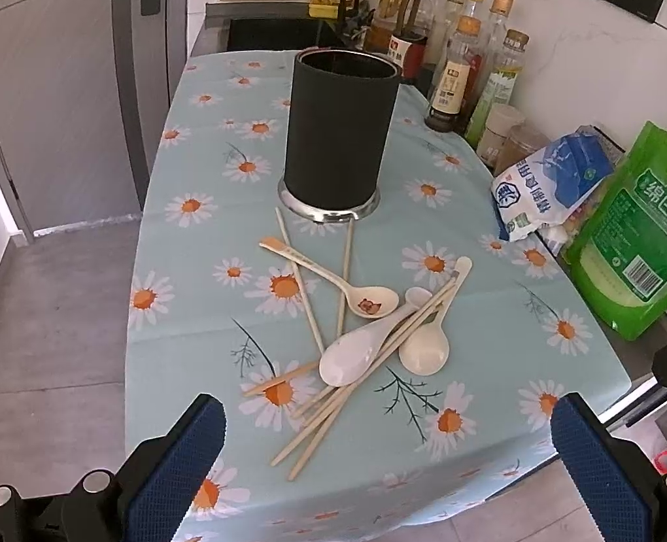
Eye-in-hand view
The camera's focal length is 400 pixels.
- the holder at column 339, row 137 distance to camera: 37.4 cm
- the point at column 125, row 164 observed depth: 147.0 cm
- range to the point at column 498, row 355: 34.3 cm
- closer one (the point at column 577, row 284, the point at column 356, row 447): the point at column 356, row 447
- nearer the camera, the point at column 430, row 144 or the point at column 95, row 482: the point at column 95, row 482
